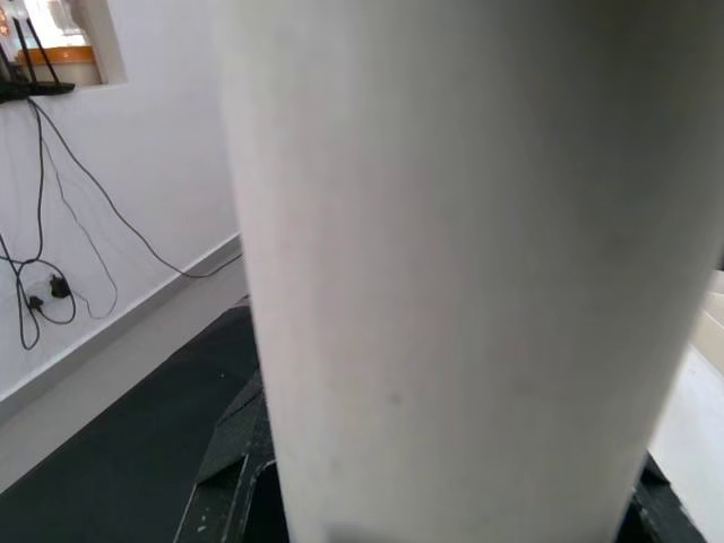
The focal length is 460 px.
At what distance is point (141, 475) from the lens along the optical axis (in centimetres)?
28.1

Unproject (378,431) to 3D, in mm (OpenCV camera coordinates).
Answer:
(2, 20, 54)

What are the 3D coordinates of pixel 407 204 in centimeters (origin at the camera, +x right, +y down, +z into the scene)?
(0.4, -0.6, 4.3)

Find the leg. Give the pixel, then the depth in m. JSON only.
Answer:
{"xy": [476, 272], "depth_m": 0.044}

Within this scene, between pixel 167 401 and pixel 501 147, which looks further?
pixel 167 401

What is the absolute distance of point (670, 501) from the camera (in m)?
0.06

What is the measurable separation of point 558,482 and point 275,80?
5.6cm

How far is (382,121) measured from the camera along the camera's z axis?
41mm

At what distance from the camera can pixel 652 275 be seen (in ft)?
0.15

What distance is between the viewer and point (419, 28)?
38 millimetres

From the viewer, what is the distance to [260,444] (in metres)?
0.07

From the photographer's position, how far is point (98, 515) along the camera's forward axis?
0.26 meters

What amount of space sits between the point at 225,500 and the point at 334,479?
16 mm

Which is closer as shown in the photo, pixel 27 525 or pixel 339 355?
pixel 339 355

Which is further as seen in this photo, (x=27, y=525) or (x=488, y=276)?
(x=27, y=525)

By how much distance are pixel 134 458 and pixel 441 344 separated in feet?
1.03

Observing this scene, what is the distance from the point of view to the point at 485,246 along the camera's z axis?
1.71 inches
